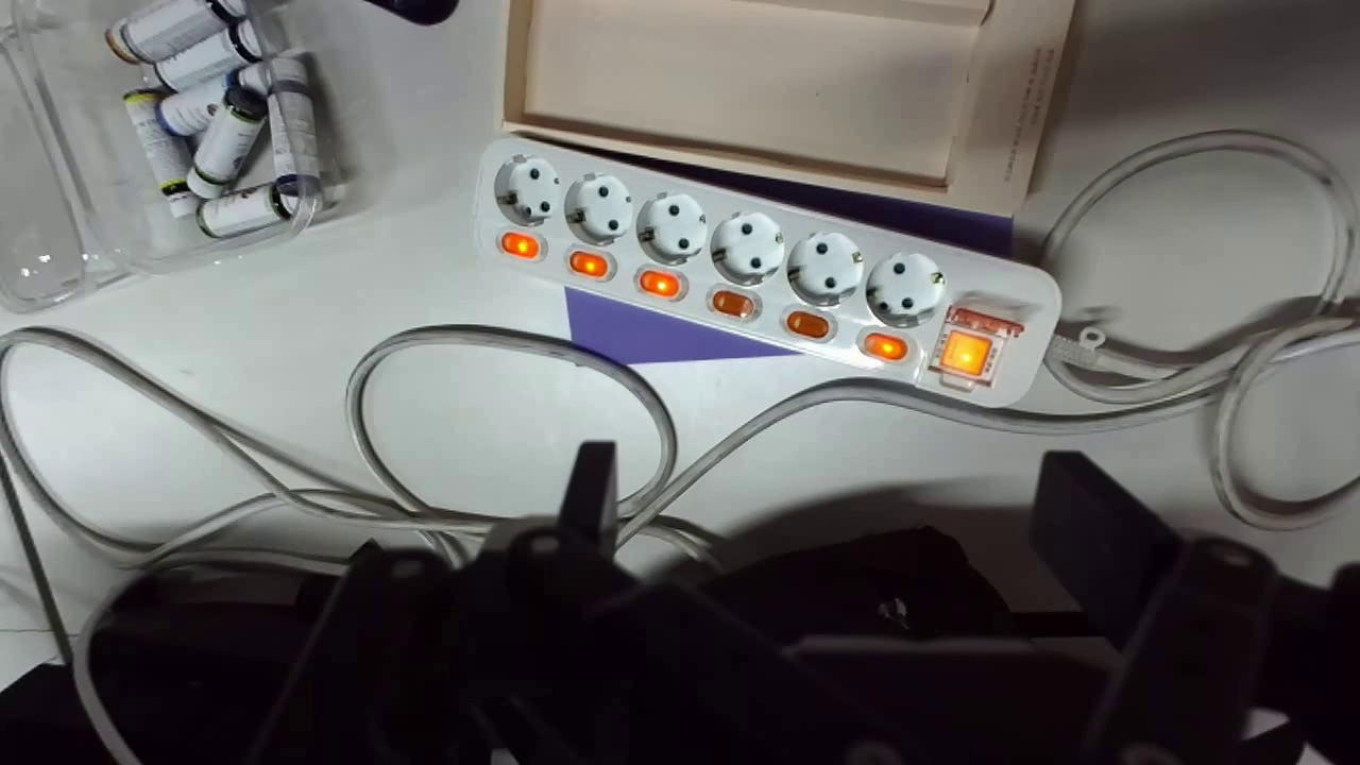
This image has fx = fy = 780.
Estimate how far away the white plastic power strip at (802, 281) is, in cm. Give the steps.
True size ≈ 31.2 cm
Opposite edges: (477, 194), (1046, 347)
Size in the image = √((1046 − 477)² + (347 − 194)²) = 589 px
Distance from the camera = focal length × true size ÷ size in the image = 780 × 31.2 ÷ 589 = 41.3 cm
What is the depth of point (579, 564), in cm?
11.1
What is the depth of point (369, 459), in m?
0.533
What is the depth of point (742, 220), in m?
0.421
